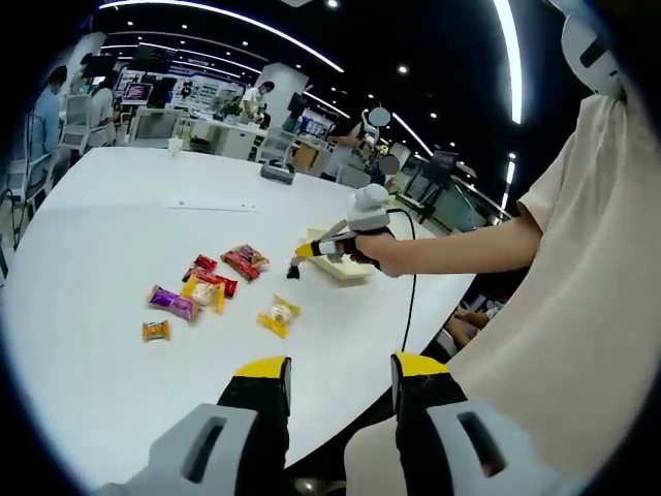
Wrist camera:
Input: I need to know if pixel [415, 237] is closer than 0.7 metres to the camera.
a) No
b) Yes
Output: a) No
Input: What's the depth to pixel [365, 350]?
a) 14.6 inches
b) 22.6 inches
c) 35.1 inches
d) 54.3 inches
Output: a) 14.6 inches
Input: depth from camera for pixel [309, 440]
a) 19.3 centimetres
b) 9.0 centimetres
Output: a) 19.3 centimetres
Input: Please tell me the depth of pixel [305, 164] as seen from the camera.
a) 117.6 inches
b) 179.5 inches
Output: b) 179.5 inches
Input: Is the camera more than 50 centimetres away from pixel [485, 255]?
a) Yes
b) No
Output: b) No
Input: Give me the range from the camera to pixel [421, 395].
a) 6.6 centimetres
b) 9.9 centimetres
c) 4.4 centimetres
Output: a) 6.6 centimetres
